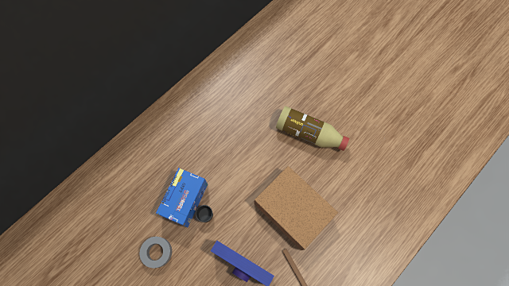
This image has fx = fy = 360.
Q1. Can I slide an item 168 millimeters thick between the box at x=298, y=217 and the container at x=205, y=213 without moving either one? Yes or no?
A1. No

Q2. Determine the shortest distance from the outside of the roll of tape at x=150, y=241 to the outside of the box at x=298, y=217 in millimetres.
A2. 186 millimeters

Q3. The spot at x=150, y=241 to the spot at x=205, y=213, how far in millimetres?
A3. 118 millimeters

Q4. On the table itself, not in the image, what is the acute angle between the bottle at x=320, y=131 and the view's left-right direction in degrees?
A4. 24°

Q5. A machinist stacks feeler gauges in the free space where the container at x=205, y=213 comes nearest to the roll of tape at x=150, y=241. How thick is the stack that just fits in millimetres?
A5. 73 millimeters

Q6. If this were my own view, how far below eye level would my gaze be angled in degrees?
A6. 71°

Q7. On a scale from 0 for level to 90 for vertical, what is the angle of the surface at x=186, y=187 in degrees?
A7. 0°

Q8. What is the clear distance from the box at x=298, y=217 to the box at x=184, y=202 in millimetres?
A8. 106 millimeters

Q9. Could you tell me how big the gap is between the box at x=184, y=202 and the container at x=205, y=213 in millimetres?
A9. 6 millimeters

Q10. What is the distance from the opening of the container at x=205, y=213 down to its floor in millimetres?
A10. 23 millimeters

